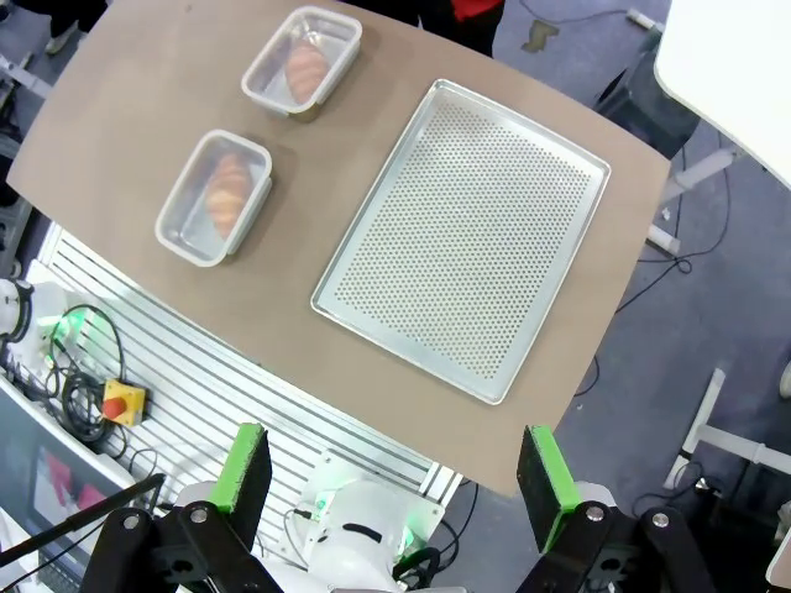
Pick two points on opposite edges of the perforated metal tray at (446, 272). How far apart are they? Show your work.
Physical span ~ 30.5 cm
Edges: (372, 188), (557, 287)
Span in pixels = sqrt((557 - 372)**2 + (287 - 188)**2) = 210 px
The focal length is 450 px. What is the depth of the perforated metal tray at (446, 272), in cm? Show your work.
Depth = focal length * physical span / span in pixels = 450 * 30.5 / 210 = 65.4 cm
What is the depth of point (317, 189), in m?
0.649
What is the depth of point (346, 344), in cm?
63.5
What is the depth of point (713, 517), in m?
1.320
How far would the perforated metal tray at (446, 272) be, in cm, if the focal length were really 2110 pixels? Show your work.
Depth = focal length * physical span / span in pixels = 2110 * 30.5 / 210 = 306.5 cm
